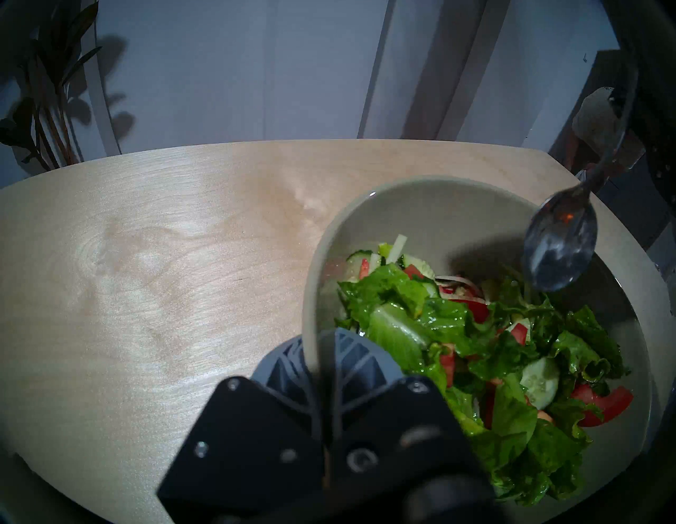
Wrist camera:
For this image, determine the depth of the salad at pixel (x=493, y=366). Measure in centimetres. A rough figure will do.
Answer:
It's roughly 14 cm from the lens.
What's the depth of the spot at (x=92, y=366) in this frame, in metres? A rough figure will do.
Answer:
Depth: 0.14 m.
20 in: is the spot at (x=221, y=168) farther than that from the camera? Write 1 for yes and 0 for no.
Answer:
0
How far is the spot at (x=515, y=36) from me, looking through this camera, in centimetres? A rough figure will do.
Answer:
120 cm, roughly.
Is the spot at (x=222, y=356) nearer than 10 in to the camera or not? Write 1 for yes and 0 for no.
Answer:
1
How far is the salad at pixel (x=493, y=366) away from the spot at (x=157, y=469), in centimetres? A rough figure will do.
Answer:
I get 21 cm.
